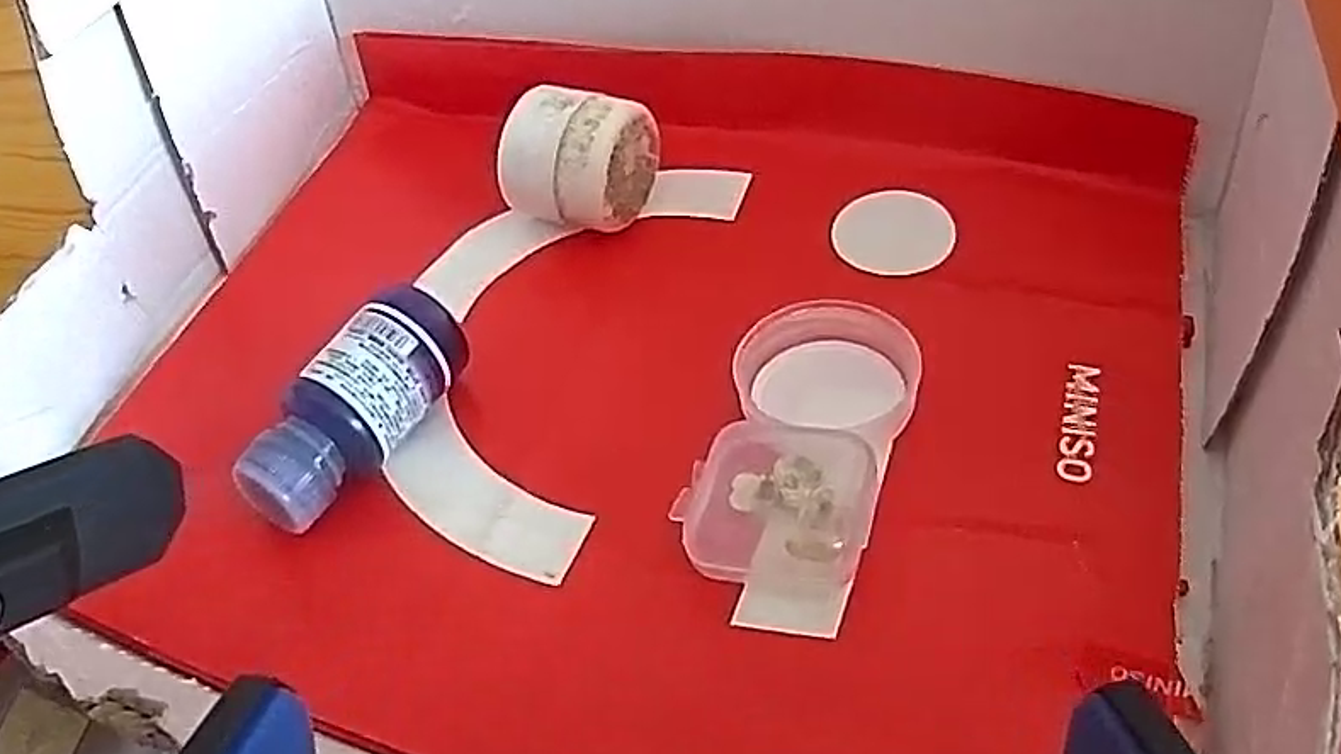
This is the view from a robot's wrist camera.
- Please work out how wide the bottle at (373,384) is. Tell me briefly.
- Roughly 0.026m.
